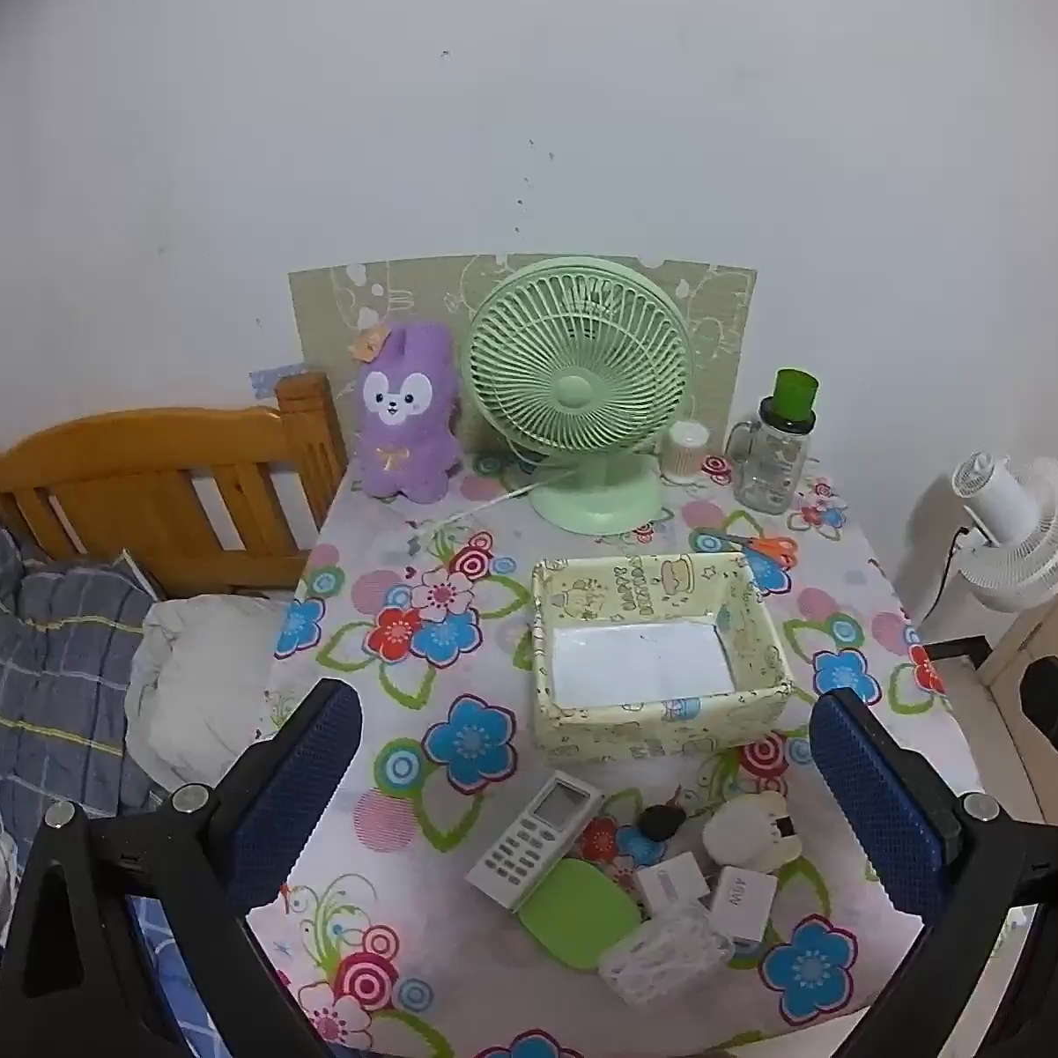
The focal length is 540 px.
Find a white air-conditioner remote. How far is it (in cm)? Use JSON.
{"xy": [558, 813], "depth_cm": 37.8}
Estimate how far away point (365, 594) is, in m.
0.56
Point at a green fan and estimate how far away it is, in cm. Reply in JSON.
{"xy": [573, 351], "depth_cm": 45.1}
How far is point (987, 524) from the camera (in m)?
0.71
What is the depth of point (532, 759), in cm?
43.4
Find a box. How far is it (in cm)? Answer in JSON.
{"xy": [652, 654], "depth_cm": 51.3}
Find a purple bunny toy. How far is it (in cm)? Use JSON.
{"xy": [407, 451], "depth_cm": 63.4}
